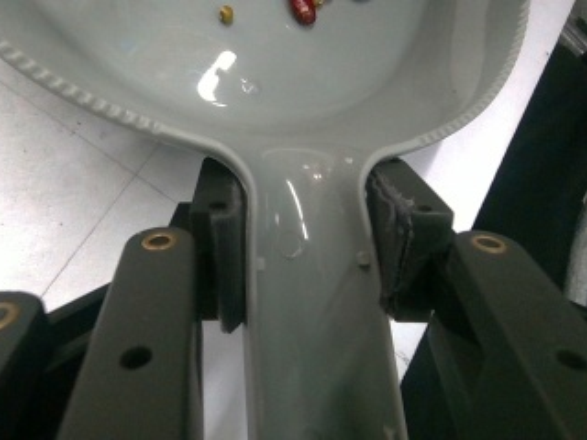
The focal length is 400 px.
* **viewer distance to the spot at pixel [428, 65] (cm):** 13.1
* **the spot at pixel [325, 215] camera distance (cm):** 8.6
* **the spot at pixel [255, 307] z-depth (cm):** 7.8
